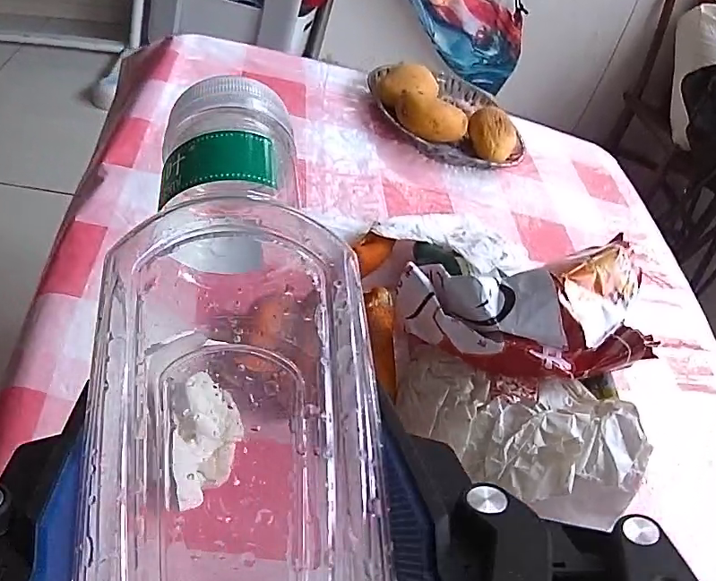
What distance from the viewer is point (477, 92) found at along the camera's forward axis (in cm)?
51.4

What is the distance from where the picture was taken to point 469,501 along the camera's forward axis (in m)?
0.080

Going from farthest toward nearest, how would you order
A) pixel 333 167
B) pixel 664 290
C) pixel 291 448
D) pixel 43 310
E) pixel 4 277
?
1. pixel 4 277
2. pixel 664 290
3. pixel 333 167
4. pixel 43 310
5. pixel 291 448

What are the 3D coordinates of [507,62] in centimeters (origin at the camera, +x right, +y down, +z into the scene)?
(38.8, -53.8, 123.9)

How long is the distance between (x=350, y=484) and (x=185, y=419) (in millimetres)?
30

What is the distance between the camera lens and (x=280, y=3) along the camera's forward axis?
105.5 cm

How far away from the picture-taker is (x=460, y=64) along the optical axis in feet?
4.041

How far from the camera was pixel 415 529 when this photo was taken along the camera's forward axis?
0.082 meters

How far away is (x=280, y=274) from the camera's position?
10.5cm

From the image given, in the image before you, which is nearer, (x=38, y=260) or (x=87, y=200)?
(x=87, y=200)

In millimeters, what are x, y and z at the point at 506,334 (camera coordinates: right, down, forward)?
(63, 18, 226)

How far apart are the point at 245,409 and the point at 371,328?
17.2 cm

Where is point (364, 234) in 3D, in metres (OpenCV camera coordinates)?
(0.004, -0.034, 0.337)

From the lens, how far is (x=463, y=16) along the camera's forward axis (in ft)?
3.739

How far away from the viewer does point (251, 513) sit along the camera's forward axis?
8.5 cm

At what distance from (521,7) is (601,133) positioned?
1.687ft

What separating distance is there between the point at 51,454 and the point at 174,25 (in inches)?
49.92

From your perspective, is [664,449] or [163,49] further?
[163,49]

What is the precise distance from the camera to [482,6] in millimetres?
1144

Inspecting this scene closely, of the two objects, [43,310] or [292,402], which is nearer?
[292,402]

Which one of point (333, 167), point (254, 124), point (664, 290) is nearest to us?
point (254, 124)

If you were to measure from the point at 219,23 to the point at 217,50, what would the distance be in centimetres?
79.1

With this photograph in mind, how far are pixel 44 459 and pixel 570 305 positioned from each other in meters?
0.212
